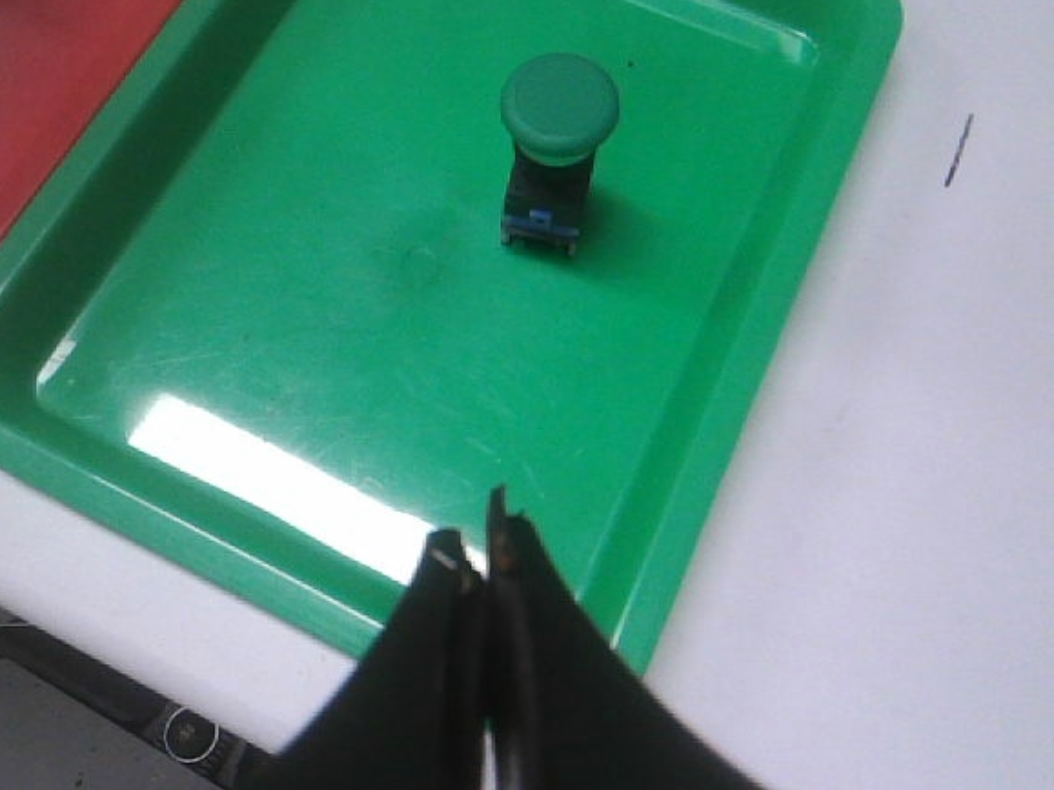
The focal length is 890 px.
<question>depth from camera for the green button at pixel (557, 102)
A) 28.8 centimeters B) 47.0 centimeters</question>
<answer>A</answer>
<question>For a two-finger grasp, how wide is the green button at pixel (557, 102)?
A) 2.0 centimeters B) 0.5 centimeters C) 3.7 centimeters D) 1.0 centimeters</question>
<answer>C</answer>
